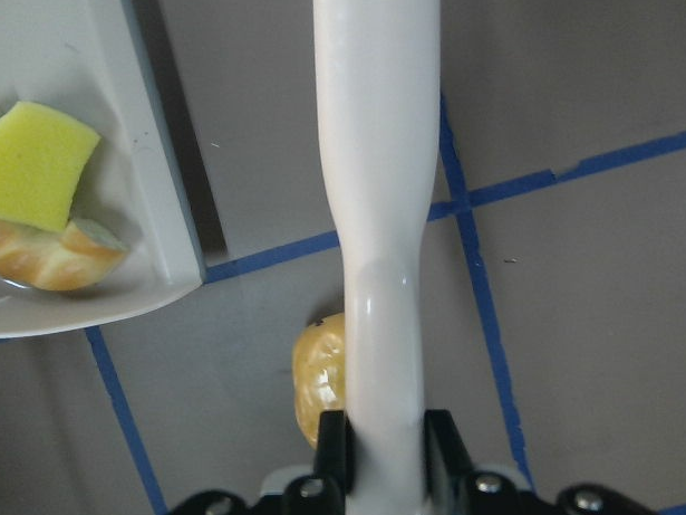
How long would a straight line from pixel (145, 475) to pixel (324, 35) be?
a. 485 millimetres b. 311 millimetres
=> b. 311 millimetres
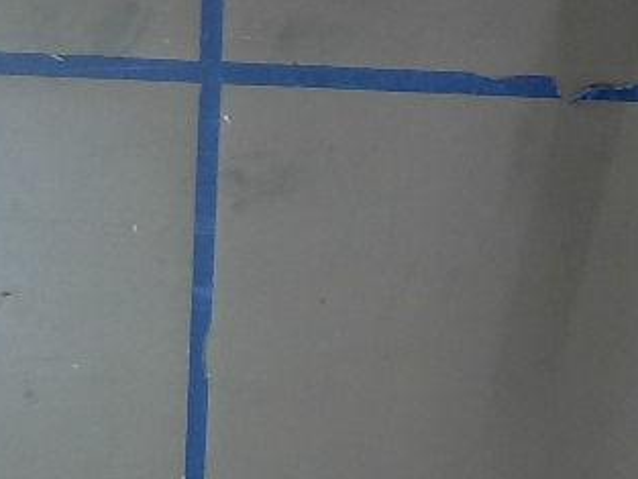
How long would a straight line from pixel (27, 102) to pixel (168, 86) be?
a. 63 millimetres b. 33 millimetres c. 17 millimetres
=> a. 63 millimetres
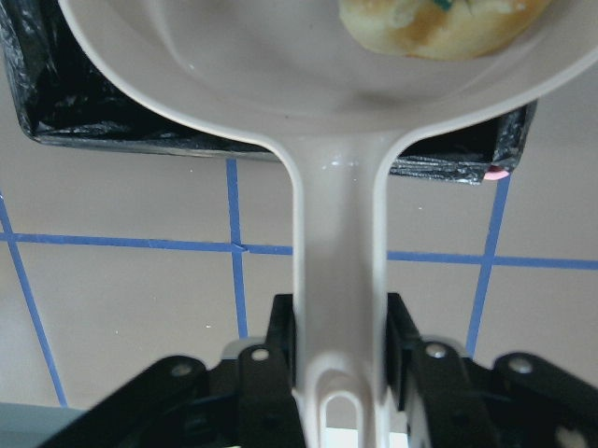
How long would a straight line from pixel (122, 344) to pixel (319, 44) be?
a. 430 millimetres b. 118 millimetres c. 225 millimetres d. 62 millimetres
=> a. 430 millimetres
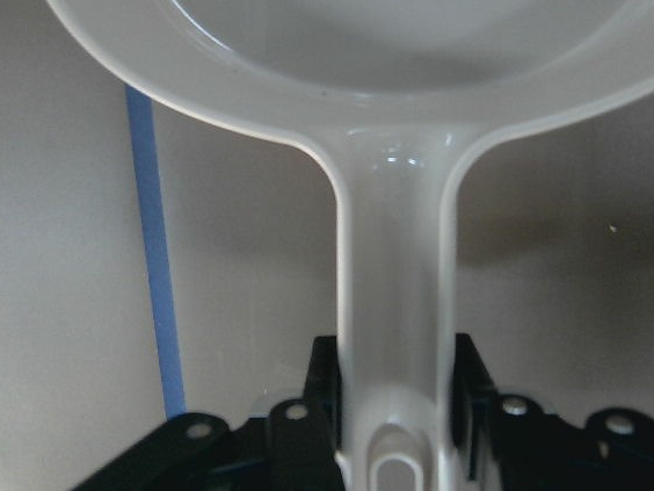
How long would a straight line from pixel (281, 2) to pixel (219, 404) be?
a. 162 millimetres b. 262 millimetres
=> a. 162 millimetres
